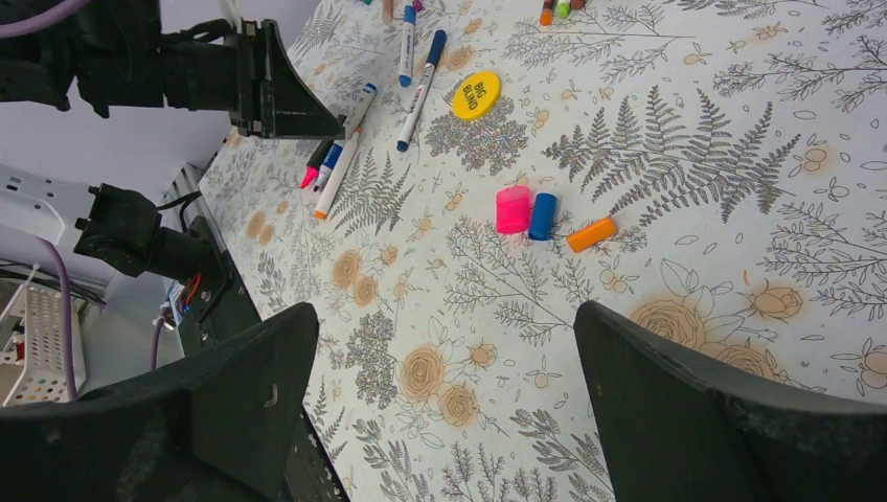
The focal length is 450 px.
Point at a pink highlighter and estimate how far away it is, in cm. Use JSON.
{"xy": [513, 198], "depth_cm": 33.1}
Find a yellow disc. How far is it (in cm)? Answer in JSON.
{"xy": [478, 91], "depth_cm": 41.0}
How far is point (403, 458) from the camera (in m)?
0.323
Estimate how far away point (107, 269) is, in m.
0.841
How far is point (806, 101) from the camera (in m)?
0.250
